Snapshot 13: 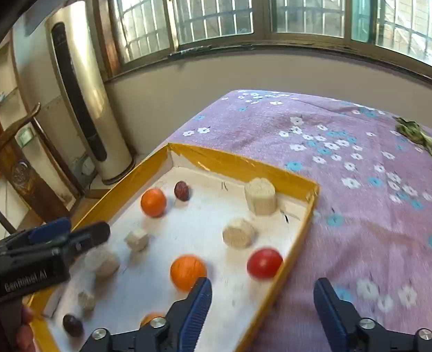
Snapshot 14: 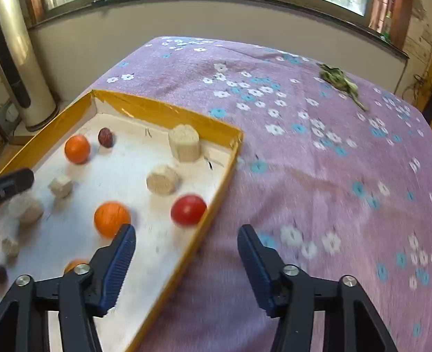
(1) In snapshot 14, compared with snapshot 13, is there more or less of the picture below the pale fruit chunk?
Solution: More.
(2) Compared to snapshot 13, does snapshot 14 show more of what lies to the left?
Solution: No.
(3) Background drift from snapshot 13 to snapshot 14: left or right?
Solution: Left.
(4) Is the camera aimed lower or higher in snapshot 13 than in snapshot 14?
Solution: Higher.
